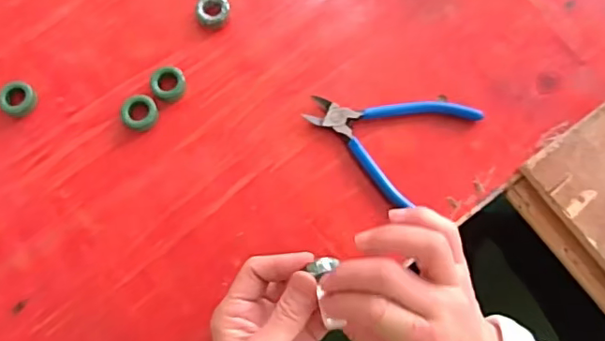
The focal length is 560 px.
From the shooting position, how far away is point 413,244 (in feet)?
1.06

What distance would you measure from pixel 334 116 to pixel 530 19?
21.1cm

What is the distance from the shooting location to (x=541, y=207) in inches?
18.92

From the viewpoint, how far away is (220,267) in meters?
0.47

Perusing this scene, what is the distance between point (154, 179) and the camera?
0.49m

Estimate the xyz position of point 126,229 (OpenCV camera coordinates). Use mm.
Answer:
(-150, 50, 477)

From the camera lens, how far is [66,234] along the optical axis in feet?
1.56

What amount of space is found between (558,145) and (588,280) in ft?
0.38

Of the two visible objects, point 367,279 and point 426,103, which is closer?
point 367,279

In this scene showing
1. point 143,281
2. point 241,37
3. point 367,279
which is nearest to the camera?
point 367,279

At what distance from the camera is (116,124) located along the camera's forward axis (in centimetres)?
50.4

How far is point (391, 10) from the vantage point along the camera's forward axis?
52.6 cm

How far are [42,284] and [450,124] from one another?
0.38 meters

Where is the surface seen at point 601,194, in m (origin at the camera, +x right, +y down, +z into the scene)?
(0.250, 0.020, 0.467)

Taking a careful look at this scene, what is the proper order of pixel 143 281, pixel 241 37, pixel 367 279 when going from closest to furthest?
pixel 367 279, pixel 143 281, pixel 241 37

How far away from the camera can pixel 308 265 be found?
371 millimetres

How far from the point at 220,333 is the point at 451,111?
277 millimetres

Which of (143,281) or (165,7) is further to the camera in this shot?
(165,7)

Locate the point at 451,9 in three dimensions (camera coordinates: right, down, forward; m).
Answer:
(0.142, -0.153, 0.532)

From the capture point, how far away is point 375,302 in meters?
0.32

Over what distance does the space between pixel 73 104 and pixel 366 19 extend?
281mm

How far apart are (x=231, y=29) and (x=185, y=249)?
0.21 m

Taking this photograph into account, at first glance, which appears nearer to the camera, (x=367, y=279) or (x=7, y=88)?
(x=367, y=279)
